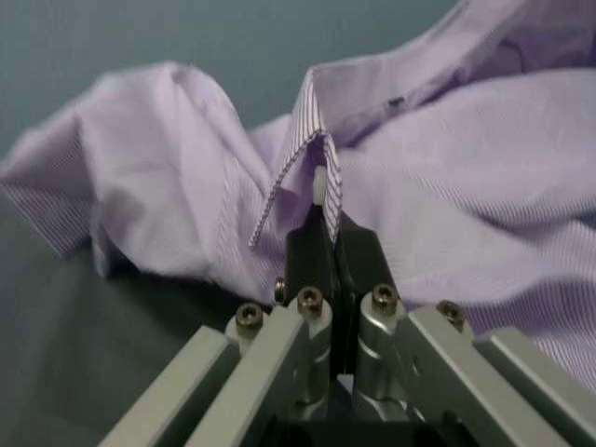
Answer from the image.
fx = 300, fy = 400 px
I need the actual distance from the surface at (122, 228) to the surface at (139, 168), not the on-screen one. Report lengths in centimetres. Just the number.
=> 3
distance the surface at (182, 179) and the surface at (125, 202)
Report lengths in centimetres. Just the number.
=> 3
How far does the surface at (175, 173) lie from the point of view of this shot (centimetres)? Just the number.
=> 18
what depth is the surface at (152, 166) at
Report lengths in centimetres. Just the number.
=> 18
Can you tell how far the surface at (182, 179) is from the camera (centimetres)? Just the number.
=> 19
